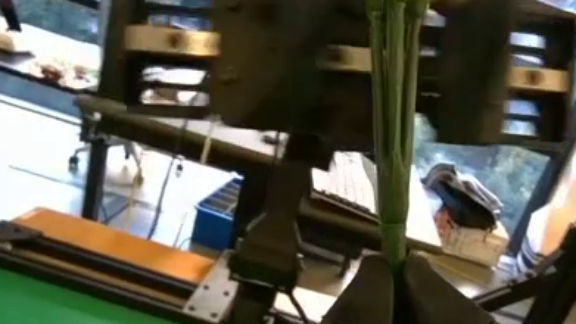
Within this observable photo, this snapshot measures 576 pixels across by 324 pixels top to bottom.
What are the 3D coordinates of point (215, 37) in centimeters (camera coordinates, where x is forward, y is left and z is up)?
(17.6, 2.5, 4.4)

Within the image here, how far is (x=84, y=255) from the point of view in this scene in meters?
0.71

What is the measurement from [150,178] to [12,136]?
912 mm

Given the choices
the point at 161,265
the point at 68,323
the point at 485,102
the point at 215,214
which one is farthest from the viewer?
the point at 215,214

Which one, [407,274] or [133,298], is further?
[133,298]

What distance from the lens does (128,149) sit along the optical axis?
3276mm

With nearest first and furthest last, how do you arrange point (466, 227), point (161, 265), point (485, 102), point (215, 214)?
point (485, 102) < point (161, 265) < point (215, 214) < point (466, 227)

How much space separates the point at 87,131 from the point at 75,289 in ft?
1.55

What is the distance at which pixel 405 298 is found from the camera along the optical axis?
0.08m

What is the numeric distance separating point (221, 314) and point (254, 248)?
0.13m

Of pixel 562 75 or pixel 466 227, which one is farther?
pixel 466 227

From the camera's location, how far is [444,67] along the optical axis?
0.587 feet

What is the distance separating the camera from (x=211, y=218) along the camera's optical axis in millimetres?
2300

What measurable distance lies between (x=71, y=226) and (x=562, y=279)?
715 mm

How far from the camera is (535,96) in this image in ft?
0.57

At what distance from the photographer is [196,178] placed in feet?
10.37

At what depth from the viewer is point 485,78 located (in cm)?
16.6

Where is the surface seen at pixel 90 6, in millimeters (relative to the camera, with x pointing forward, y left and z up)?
(3360, 1274, 1007)

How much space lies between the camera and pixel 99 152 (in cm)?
236.7

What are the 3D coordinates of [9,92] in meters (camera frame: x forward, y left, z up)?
(3.568, 1.908, 0.473)

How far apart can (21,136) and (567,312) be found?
336.9cm

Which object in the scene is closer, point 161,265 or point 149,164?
point 161,265

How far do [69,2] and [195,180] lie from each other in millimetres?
1437
